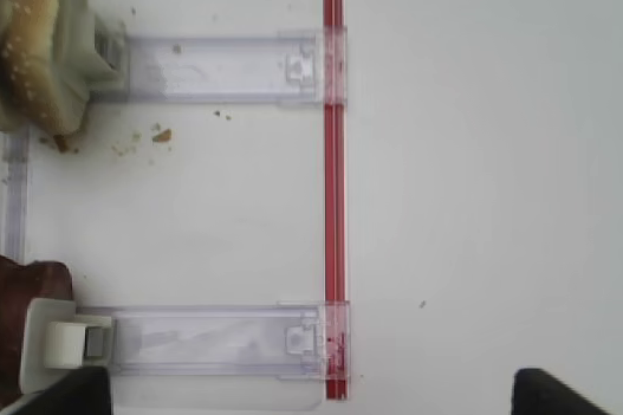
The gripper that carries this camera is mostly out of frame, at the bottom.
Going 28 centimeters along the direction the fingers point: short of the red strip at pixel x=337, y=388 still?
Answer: Nope.
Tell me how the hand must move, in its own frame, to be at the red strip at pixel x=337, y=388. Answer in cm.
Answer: Right by 1.3 centimeters, then down by 9.4 centimeters, then forward by 14.4 centimeters.
